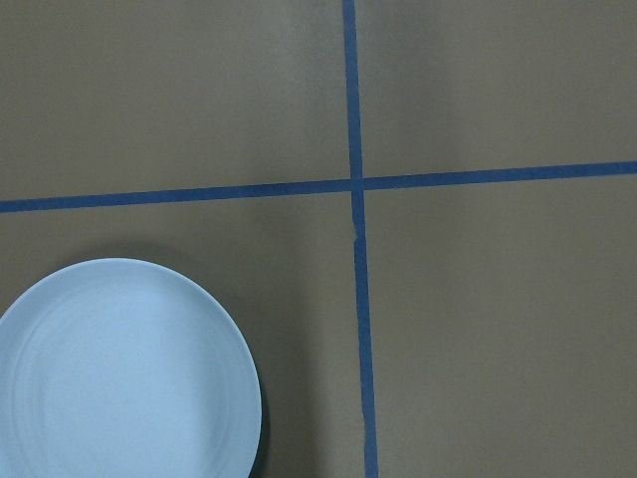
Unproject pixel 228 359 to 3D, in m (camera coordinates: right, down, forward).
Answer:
(-0.072, 0.097, 0.364)

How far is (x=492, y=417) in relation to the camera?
13.99 inches

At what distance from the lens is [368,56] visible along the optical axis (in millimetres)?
378

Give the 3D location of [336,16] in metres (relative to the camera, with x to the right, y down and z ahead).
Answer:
(0.014, -0.184, 0.382)

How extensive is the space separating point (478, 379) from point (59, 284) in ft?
1.11

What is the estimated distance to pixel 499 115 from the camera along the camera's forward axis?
36.7 cm

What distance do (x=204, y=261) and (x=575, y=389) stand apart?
30.9 centimetres

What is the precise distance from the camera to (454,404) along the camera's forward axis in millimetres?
358

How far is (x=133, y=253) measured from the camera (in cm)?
38.7

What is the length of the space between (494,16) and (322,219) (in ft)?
0.71

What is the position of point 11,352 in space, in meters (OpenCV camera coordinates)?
(-0.250, 0.093, 0.372)

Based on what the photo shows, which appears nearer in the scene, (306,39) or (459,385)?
(459,385)

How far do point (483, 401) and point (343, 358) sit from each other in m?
0.11

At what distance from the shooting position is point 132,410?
1.235 ft

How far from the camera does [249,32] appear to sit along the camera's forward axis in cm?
38.7

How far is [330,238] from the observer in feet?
1.22

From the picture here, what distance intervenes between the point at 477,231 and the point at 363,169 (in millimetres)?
102

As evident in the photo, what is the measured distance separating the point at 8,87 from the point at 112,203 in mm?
143

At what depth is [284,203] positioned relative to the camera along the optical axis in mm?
377

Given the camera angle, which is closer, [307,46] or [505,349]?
[505,349]
